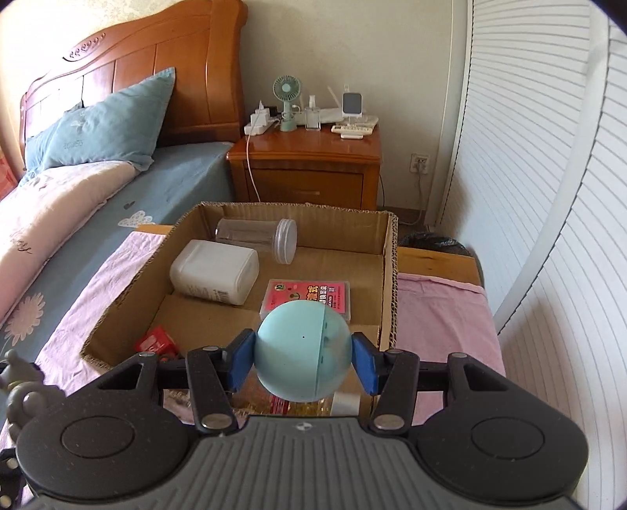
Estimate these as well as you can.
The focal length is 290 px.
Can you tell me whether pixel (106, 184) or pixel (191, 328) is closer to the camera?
pixel (191, 328)
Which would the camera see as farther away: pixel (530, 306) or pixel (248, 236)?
pixel (530, 306)
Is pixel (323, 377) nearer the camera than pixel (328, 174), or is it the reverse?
pixel (323, 377)
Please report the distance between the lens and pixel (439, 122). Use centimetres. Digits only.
99.4
